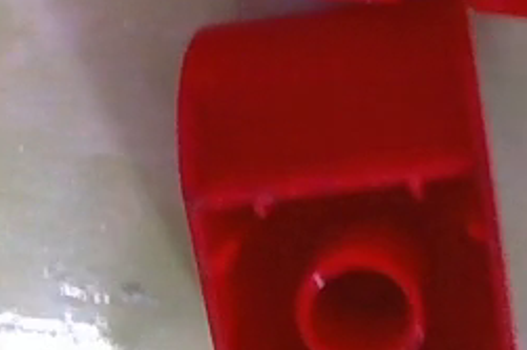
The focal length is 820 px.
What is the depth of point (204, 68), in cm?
8.9
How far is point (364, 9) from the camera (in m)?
0.090
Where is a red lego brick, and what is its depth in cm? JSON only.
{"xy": [334, 175], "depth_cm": 8.4}
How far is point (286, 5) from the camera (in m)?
0.103
